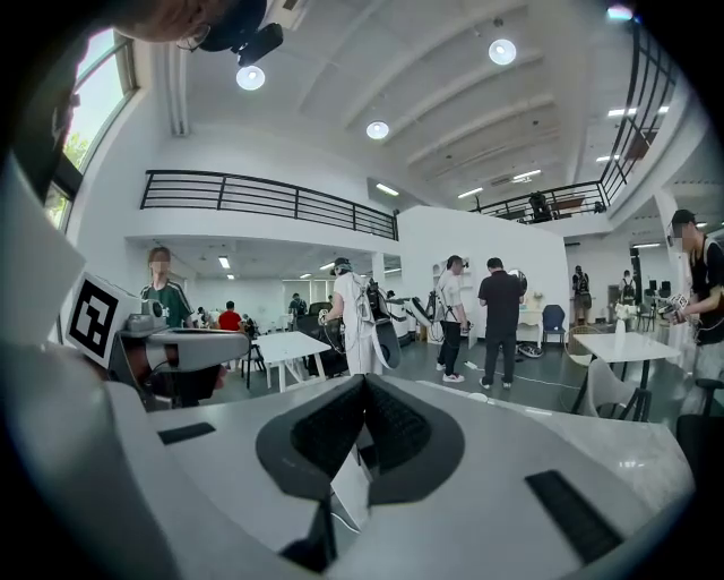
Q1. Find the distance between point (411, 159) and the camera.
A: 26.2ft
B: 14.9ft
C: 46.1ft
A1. A: 26.2ft

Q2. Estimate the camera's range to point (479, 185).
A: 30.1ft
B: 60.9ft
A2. A: 30.1ft

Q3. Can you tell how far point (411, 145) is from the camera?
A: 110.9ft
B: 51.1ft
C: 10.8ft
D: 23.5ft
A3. D: 23.5ft

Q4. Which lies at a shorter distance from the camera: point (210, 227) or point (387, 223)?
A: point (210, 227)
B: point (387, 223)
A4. A: point (210, 227)

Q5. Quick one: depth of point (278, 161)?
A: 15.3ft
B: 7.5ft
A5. A: 15.3ft

